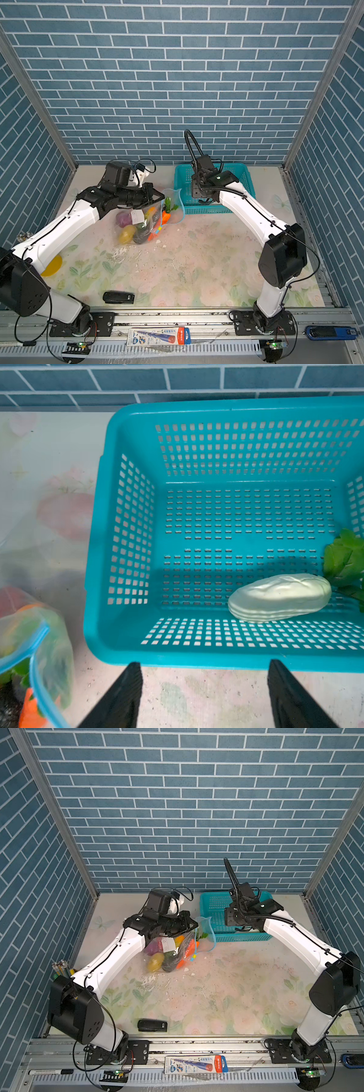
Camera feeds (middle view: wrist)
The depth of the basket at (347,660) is 0.155 metres.
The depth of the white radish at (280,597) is 0.228 metres.
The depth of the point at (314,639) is 0.188 metres.
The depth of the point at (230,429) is 0.253 metres.
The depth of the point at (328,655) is 0.160 metres.
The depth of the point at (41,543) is 0.351 metres.
